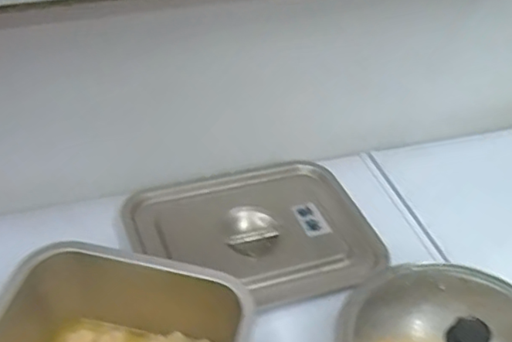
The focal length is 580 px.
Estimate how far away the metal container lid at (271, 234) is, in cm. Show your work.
Edges: (134, 251), (359, 208)
Actual size ≈ 33.6 cm
Size in the image = √((359 - 134)² + (251 - 208)²) = 229 px
Depth = focal length × actual size / size in the image = 580 × 33.6 / 229 = 85.1 cm
